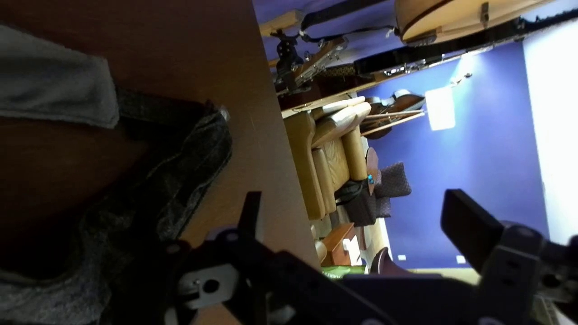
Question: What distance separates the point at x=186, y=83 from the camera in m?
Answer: The point at x=186, y=83 sits about 0.25 meters away.

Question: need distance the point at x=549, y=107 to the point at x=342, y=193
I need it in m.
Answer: 2.06 meters or so.

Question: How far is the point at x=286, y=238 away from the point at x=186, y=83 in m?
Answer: The distance is about 0.19 meters.

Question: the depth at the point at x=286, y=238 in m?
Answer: The depth is 0.35 meters.

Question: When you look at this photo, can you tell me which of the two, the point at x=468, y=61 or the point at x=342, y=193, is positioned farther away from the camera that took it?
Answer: The point at x=468, y=61 is further away.

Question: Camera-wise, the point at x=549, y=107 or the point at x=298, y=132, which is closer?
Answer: That would be the point at x=298, y=132.

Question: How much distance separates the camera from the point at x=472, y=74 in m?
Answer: Depth: 3.44 meters.

